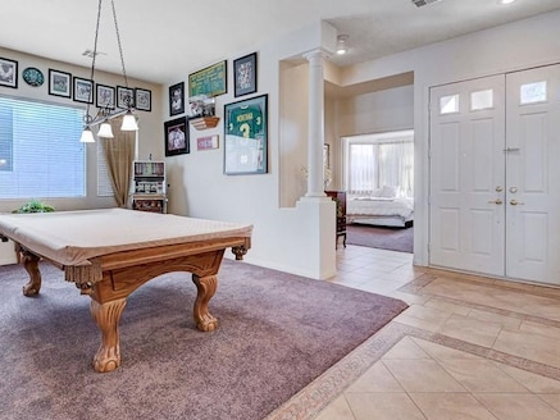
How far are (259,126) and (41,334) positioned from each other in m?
3.17

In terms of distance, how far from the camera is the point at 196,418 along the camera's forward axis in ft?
5.11

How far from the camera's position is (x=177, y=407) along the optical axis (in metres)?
1.61

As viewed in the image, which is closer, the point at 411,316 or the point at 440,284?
the point at 411,316

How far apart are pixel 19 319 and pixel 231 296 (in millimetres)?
1732

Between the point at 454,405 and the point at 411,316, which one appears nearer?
the point at 454,405

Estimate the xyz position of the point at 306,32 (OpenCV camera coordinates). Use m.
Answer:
(0.28, -2.03, 3.79)

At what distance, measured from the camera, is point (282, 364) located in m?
2.07

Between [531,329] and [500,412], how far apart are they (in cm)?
127

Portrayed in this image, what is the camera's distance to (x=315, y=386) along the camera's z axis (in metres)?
1.89

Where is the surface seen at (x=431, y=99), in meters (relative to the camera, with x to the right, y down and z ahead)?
(1.86, -1.41, 4.42)

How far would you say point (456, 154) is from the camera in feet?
14.1

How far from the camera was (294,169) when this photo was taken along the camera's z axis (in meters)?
4.44

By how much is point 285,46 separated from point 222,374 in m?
3.58

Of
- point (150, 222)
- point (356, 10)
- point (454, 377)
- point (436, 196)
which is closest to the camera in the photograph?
point (454, 377)

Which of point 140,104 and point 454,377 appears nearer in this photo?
point 454,377

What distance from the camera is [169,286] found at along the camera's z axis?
3437mm

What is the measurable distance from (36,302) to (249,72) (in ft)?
11.6

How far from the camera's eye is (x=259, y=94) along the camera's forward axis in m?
4.29

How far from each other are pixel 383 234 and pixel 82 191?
5.78 meters

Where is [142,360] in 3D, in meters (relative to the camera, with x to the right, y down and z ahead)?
(-0.84, 0.90, 2.00)

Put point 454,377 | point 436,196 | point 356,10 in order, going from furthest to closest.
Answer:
point 436,196 → point 356,10 → point 454,377

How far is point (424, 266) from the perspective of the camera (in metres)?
4.60
